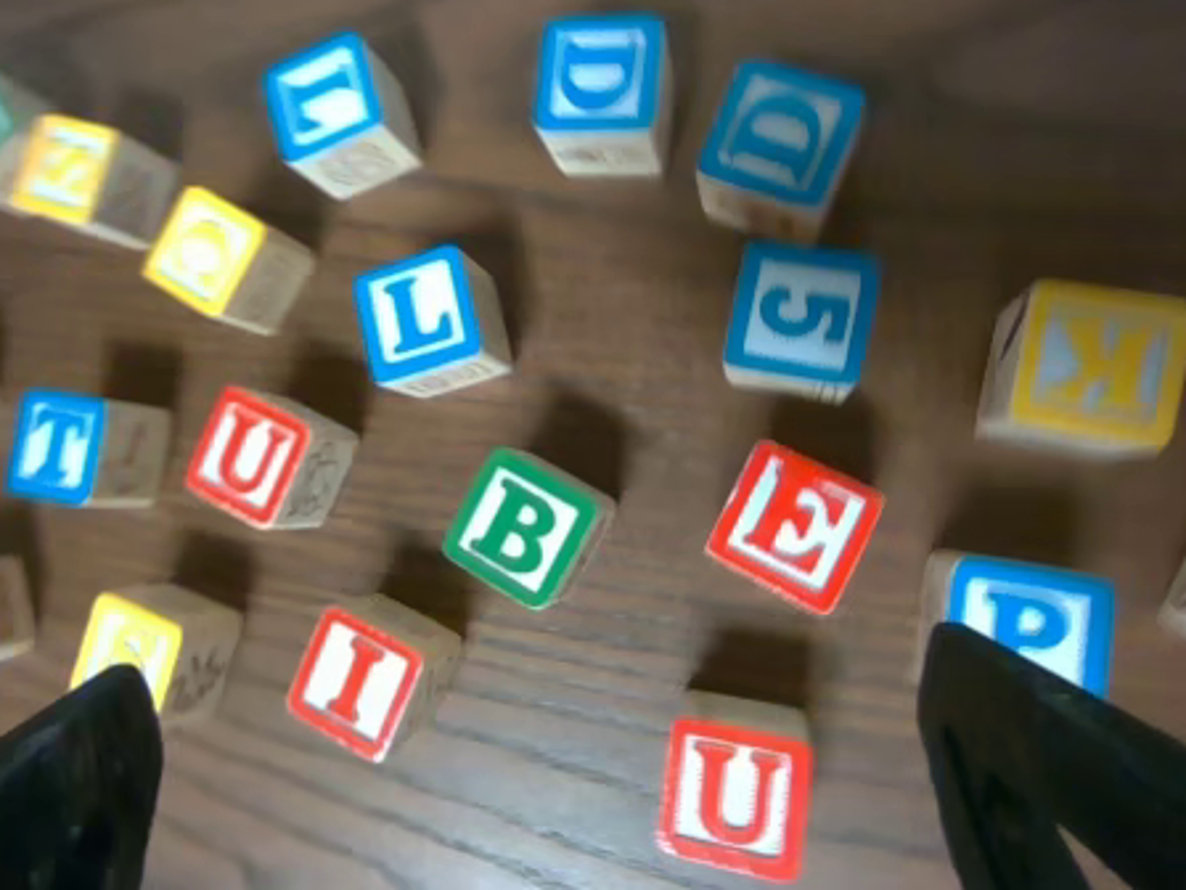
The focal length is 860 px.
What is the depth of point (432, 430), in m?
0.248
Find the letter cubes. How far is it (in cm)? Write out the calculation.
Pixel: (792, 525)
Edge pixels: (732, 496), (860, 560)
Span in the image = sqrt((860 - 732)^2 + (560 - 496)^2) = 143 px
Real span: about 3.0 cm
Depth = focal length * real span / span in the image = 860 * 3.0 / 143 = 18.0 cm
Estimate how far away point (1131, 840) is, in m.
0.064
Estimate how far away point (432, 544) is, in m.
0.244
